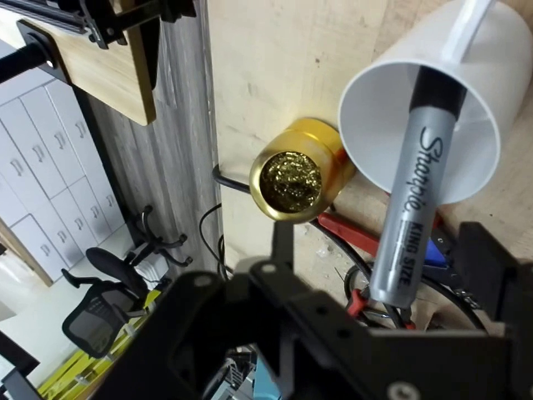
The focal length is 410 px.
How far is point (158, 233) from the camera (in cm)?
389.4
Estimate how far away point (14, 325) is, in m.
3.41
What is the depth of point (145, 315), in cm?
400.7
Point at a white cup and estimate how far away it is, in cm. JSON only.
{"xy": [469, 40], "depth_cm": 14.5}
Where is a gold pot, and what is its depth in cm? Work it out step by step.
Position in the image: (301, 168)
Opposite edges: (270, 142), (331, 202)
Span in pixels = sqrt((331 - 270)^2 + (202 - 142)^2) = 86 px
Actual span ≈ 6.5 cm
Distance = focal length * actual span / span in pixels = 410 * 6.5 / 86 = 31.0 cm
